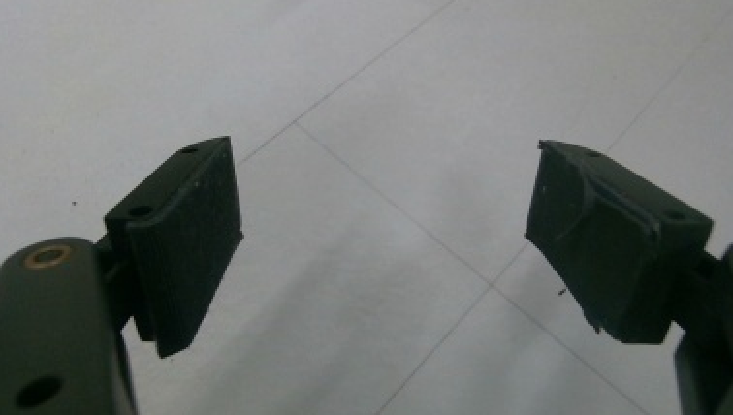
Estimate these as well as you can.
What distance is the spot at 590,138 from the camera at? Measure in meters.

About 0.152m.

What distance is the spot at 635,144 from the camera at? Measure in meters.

About 0.150m.

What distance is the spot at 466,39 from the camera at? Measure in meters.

About 0.179m.

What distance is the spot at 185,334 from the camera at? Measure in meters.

About 0.079m.

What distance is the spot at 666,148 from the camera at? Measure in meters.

About 0.149m.

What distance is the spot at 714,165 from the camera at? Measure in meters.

About 0.144m.

